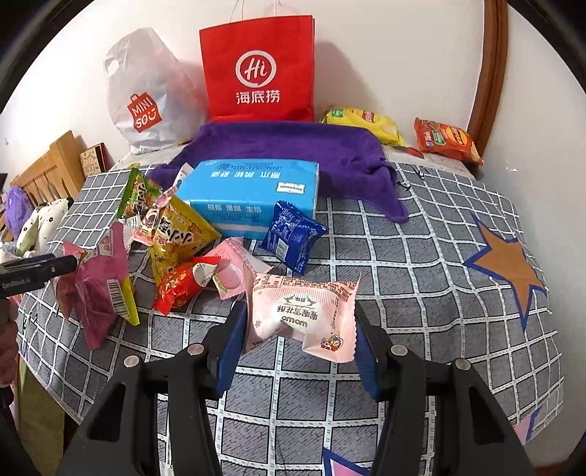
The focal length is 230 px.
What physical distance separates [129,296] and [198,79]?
1.775 feet

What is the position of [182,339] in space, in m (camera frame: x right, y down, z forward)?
(-0.100, 0.079, 0.166)

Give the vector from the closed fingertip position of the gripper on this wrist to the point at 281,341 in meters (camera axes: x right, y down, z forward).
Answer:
(-0.014, 0.036, 0.038)

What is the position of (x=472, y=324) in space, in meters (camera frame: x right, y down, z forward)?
(0.167, 0.072, 0.160)

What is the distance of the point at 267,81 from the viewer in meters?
0.356

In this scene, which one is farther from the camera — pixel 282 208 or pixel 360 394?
pixel 282 208

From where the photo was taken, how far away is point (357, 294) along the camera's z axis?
20.4 centimetres

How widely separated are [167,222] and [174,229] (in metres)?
0.010

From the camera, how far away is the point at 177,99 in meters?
0.356

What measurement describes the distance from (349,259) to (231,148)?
0.322 metres

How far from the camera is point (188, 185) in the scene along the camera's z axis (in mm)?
222

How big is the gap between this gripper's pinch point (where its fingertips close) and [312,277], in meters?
0.089

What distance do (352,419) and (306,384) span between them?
4.7 centimetres

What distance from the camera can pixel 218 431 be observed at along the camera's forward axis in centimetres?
12.1

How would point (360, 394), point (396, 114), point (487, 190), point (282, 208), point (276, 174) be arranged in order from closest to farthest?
point (360, 394)
point (282, 208)
point (276, 174)
point (487, 190)
point (396, 114)

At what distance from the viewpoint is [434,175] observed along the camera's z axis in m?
0.339

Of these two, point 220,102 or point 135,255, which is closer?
point 135,255

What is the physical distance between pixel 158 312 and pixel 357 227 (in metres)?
0.234

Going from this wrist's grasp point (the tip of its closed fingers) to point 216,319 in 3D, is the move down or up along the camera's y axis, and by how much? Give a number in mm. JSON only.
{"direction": "down", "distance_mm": 23}

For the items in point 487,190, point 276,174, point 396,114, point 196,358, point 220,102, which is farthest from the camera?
point 396,114

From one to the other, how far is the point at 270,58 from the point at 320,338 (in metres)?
0.467

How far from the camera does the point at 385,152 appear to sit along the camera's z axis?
1.305 ft

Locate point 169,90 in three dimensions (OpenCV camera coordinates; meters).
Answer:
(-0.271, -0.336, 0.330)

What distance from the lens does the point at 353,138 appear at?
0.391 metres

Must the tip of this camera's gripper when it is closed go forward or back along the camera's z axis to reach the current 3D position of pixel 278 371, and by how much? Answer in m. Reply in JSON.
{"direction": "forward", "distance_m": 0.024}

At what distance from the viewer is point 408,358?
67mm

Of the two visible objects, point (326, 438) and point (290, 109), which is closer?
point (326, 438)
